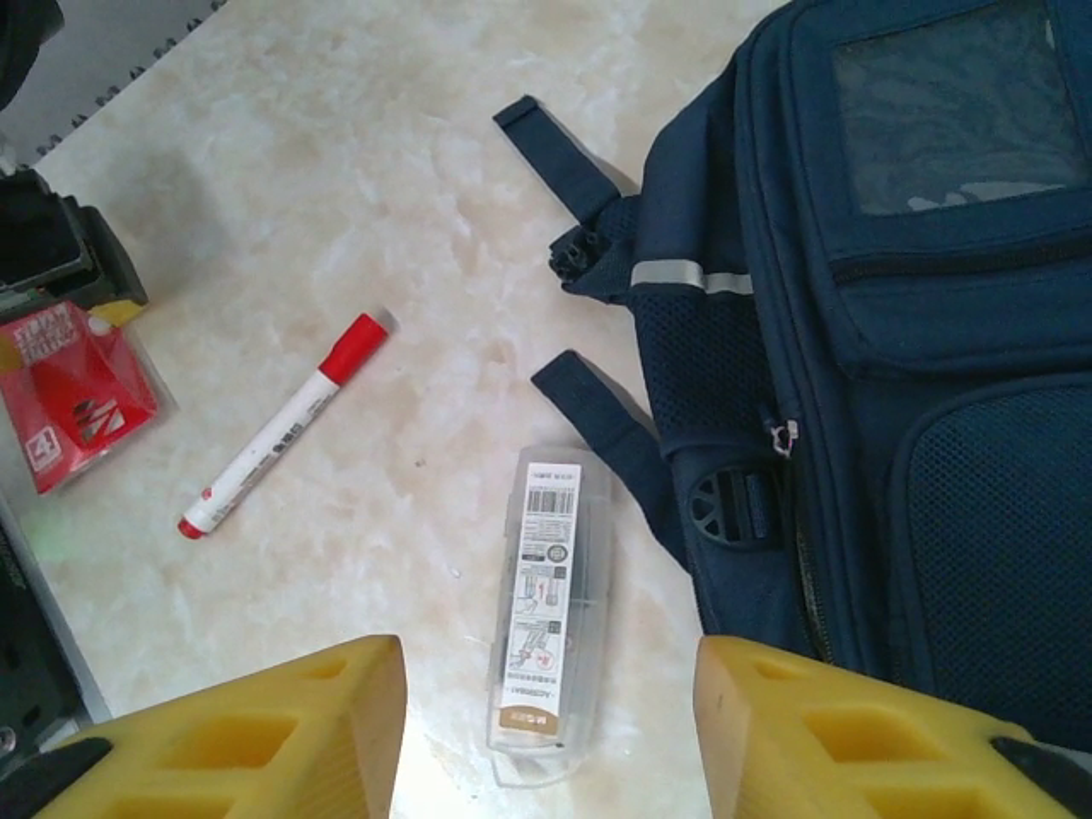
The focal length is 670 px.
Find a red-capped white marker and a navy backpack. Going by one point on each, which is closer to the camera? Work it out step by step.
Red-capped white marker: at (282, 447), depth ≈ 34.8 cm
Navy backpack: at (922, 342), depth ≈ 22.5 cm
Comparison: 22.5 < 34.8
Answer: navy backpack
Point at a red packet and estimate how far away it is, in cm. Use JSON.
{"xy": [77, 401], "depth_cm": 37.7}
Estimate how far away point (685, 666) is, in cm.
27.8
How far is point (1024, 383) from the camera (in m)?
0.213
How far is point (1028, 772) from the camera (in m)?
0.058
